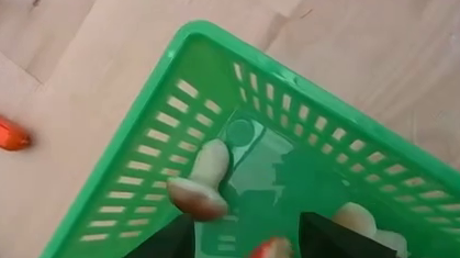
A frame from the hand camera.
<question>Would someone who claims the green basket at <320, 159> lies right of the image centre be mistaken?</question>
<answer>No</answer>
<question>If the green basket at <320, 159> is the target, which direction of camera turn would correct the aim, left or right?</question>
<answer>Right</answer>
